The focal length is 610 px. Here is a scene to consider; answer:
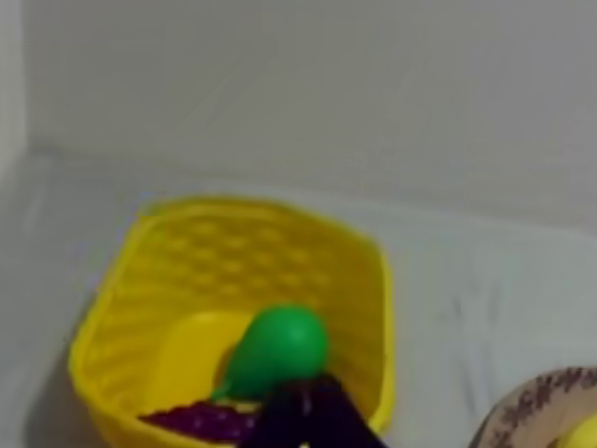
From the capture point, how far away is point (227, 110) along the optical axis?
656mm

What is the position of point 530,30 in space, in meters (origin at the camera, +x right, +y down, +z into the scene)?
(0.244, -0.205, 0.584)

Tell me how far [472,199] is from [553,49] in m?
0.201

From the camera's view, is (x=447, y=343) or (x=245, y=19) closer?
(x=447, y=343)

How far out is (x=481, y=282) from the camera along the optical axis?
1.940 ft

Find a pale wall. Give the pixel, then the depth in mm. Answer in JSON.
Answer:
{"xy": [392, 68], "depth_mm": 620}

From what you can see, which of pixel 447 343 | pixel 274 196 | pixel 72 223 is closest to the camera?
pixel 447 343

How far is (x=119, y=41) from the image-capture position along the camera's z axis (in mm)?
621

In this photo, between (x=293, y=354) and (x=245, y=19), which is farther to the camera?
(x=245, y=19)

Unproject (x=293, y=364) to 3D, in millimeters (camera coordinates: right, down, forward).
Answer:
(-3, 98, 416)

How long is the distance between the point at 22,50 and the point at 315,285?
0.441 meters

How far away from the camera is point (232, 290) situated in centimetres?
49.3

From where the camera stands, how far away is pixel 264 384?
16.43 inches

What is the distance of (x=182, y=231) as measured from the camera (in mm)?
458

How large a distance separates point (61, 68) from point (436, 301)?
18.82 inches

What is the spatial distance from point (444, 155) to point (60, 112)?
1.463ft

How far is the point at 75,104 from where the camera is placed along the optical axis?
0.661 meters

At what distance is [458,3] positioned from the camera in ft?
1.897
